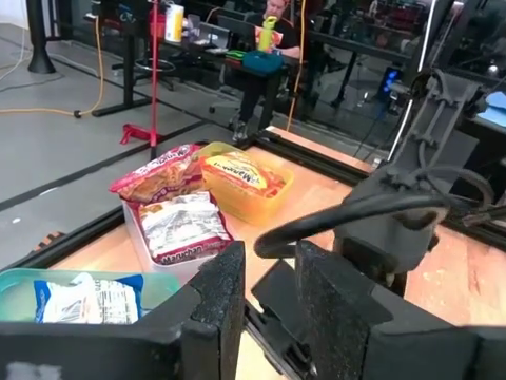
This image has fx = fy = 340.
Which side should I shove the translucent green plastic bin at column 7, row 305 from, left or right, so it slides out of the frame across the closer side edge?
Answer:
Right.
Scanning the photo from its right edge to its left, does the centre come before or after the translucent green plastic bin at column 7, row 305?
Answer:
Before.
